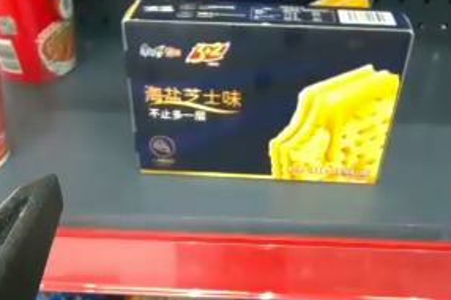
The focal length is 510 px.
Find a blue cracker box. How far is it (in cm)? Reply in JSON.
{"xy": [264, 81], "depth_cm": 27.4}
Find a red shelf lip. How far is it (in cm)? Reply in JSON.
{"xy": [123, 262], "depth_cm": 28.6}
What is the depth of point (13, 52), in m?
0.40
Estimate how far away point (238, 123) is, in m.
0.29
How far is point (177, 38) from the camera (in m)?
0.26
